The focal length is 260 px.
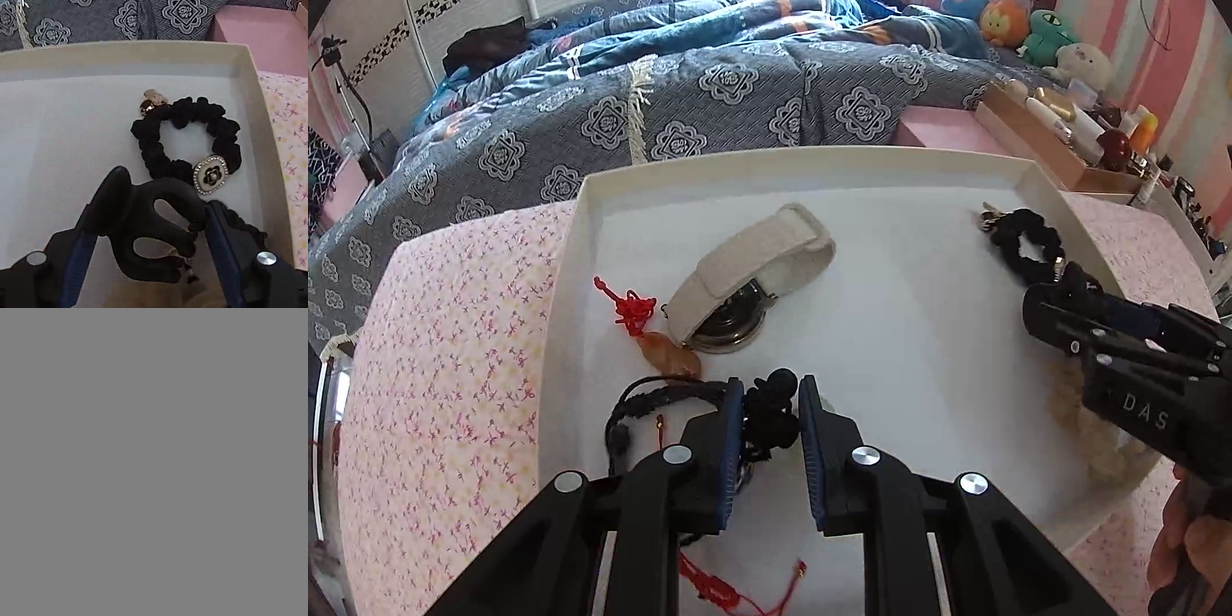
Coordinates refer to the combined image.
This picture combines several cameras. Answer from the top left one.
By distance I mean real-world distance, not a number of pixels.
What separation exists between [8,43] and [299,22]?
60.3 cm

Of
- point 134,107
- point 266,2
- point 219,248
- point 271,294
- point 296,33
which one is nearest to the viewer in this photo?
point 271,294

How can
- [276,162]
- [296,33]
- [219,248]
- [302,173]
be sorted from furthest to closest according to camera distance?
[296,33] > [302,173] > [276,162] > [219,248]

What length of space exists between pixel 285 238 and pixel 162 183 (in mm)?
65

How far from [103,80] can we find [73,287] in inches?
6.48

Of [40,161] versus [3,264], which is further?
[40,161]

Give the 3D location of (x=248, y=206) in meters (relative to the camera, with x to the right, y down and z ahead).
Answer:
(0.055, 0.032, 0.146)

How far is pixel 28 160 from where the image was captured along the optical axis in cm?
16.8

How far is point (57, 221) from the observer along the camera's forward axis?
0.479 feet

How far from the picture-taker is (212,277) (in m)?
0.12

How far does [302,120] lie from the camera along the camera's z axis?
0.18m

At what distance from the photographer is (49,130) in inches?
7.09

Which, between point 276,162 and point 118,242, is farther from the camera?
point 276,162

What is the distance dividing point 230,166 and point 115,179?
7.9 cm

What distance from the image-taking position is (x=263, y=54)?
352mm

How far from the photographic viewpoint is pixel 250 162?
15.9 cm

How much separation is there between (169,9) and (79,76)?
309 millimetres

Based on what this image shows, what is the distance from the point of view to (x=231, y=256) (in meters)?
0.08

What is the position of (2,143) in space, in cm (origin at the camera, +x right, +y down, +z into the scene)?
(-11.5, -0.7, 17.6)

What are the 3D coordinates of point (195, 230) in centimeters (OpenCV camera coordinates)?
(1.8, 3.3, 10.8)

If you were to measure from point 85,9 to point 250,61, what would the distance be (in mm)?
394

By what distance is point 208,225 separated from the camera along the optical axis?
10.4 cm

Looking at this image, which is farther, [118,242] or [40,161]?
[40,161]
